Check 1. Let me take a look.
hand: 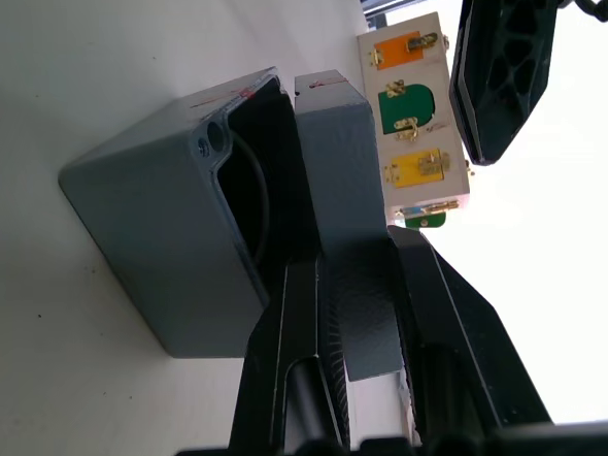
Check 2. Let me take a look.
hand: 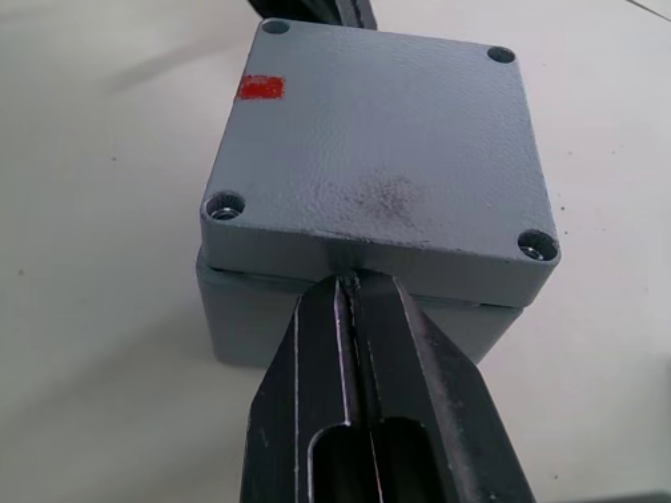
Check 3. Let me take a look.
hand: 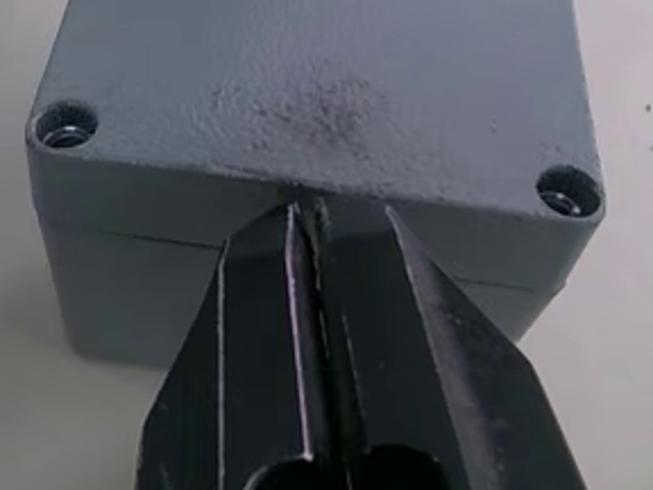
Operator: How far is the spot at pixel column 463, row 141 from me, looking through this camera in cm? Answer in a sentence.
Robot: The camera sees the spot at pixel column 463, row 141 at a depth of 11 cm.
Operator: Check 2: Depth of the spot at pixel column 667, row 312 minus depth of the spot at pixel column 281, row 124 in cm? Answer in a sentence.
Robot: Seen from the camera, the spot at pixel column 667, row 312 lies further off than the spot at pixel column 281, row 124 by about 6 cm.
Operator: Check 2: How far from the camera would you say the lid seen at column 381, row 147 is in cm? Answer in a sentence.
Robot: The distance between the lens and the lid seen at column 381, row 147 is 11 cm.
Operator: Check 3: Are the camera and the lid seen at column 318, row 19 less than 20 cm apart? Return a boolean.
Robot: true
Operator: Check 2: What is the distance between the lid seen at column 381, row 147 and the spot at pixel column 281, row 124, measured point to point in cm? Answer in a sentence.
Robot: distance from the lid seen at column 381, row 147 to the spot at pixel column 281, row 124 is roughly 2 cm
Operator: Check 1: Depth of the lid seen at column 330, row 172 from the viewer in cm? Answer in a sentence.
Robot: The image puts the lid seen at column 330, row 172 at a depth of 8 cm.
